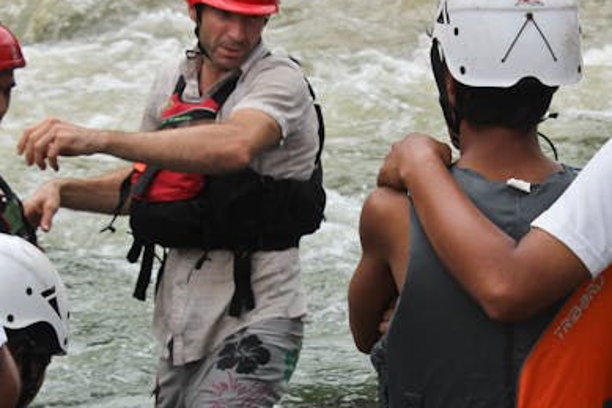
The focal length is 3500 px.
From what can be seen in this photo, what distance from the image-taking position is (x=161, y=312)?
11657 mm

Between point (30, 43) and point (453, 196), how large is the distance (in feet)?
72.7

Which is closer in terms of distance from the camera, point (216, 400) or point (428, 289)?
point (428, 289)

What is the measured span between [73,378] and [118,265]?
11.8 ft

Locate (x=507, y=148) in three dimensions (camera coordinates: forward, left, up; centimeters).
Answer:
(655, -38, 10)

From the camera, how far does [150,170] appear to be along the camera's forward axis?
11.0 metres

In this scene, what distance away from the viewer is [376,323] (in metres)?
6.91

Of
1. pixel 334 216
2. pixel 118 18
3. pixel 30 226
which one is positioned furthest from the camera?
pixel 118 18

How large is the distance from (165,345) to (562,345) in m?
5.34

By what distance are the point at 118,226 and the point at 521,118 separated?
47.8 ft

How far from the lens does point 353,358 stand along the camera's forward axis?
16.4m

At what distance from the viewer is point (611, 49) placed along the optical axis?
2622cm

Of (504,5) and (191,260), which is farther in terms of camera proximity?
(191,260)

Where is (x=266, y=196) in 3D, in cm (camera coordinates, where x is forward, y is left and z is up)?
(1119, 13, 3)

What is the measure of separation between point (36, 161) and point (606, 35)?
1740 cm

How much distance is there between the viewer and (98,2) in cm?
2922

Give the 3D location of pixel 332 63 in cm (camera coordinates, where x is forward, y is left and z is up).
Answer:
(2616, -20, 105)

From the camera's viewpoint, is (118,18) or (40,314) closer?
(40,314)

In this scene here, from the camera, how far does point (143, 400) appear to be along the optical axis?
599 inches

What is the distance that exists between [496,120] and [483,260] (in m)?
0.51

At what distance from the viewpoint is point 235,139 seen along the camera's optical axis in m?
10.7

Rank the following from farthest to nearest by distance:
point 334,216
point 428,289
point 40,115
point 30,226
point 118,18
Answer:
point 118,18 > point 40,115 > point 334,216 > point 30,226 > point 428,289

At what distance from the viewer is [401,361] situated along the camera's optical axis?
21.2ft
